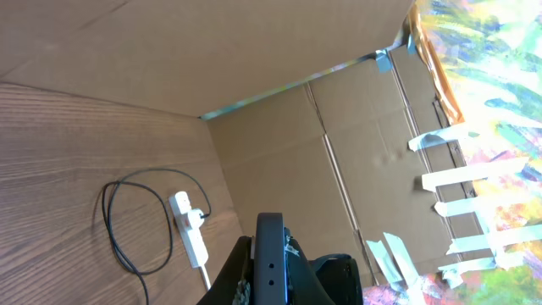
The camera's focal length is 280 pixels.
- How far away does the surface at [98, 147] sit from the point where this was shot?
- 574mm
- How far away does the surface at [311, 131] sit from the point where this was shot?
- 1045mm
- How far away does the socket at [190, 228] sit from the point where this was shot?
- 714mm
- How far away does the surface at [96, 144] sit from the point where this was shot?
- 572mm
